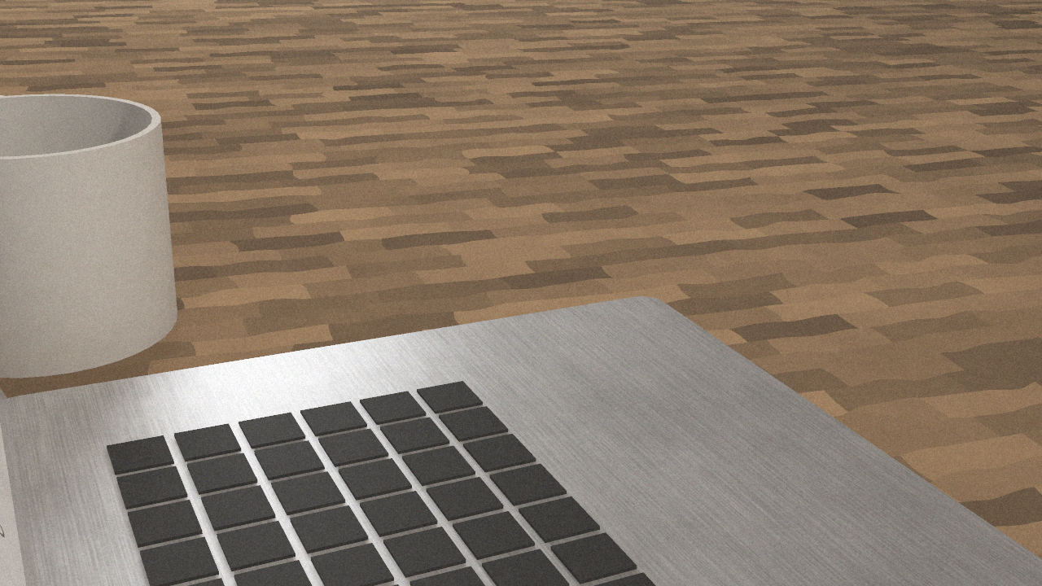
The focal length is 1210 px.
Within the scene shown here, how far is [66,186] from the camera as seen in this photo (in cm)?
39.5

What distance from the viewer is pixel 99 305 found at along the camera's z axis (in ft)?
1.365

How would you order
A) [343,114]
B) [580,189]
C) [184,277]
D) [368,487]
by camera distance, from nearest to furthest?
[368,487], [184,277], [580,189], [343,114]

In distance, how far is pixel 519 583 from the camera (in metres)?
0.291

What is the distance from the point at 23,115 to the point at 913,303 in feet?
1.192

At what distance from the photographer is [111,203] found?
0.409 metres

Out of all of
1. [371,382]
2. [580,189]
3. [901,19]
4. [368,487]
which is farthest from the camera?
[901,19]

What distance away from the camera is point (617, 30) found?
1.081 meters

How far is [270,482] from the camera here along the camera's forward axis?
1.091ft

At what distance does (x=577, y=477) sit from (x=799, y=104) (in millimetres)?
552

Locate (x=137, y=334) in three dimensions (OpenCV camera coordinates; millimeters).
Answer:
(-137, 15, 432)

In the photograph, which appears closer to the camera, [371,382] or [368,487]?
[368,487]

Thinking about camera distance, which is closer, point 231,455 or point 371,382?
point 231,455

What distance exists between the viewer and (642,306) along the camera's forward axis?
0.457m

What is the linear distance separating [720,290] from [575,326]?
0.095m

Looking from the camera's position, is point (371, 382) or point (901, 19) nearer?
point (371, 382)

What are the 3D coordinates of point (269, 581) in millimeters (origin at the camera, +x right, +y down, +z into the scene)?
(-60, 69, 289)

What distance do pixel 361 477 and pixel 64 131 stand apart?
222 mm

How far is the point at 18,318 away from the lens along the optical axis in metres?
0.405

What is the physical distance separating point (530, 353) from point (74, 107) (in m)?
0.206

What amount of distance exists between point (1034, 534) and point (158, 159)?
31.1cm

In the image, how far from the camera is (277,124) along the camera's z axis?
0.738 metres

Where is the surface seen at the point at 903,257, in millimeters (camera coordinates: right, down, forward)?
(175, -16, 551)
